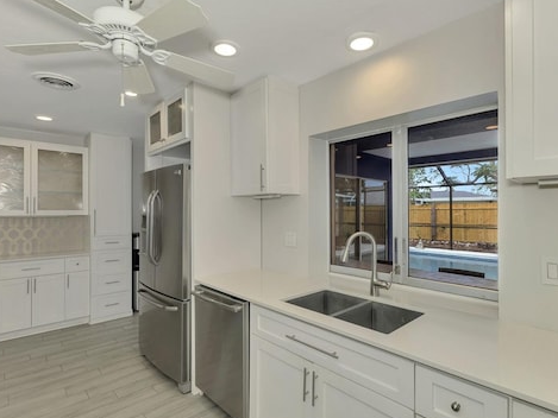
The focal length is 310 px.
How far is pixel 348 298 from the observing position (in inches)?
77.8

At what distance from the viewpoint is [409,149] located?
212 cm

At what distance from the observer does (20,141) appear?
3.44 meters

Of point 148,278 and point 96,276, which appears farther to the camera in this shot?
point 96,276

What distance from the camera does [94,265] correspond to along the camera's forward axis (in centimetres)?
381

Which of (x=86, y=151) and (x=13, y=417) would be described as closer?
(x=13, y=417)

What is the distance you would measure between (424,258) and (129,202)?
3.55 m

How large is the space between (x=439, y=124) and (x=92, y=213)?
12.5 feet

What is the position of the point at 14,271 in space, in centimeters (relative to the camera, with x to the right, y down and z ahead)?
(-290, 68, 334)

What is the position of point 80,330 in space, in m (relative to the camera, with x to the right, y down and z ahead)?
(-2.32, 1.42, 3.56)

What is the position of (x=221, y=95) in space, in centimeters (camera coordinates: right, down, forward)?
(-48, -94, 259)

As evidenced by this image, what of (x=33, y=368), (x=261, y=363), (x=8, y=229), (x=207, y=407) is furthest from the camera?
(x=8, y=229)

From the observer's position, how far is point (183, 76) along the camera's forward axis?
2314 millimetres

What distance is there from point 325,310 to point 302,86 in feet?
5.61

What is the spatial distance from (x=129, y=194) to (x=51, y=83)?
185 cm

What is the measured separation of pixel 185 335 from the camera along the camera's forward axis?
7.71 feet

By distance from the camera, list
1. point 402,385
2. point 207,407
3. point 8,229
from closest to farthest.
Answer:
point 402,385, point 207,407, point 8,229

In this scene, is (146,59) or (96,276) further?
(96,276)

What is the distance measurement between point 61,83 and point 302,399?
2781 millimetres

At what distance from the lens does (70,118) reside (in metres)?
3.28

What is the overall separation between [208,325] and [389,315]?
119 centimetres

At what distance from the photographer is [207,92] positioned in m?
2.50
